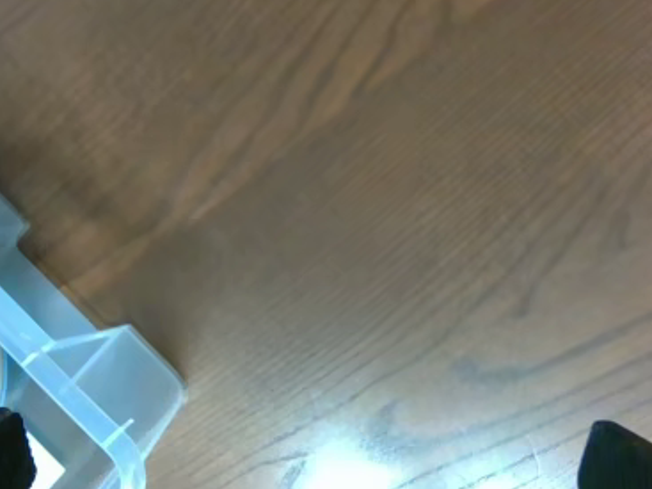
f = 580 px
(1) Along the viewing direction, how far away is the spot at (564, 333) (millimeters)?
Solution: 377
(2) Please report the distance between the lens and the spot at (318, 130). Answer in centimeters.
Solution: 38.4
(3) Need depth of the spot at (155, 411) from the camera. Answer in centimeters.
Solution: 36.9
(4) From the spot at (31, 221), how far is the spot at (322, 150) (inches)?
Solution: 8.6
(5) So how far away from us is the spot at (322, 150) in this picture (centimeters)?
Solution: 38.4
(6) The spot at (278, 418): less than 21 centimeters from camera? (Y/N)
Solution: N
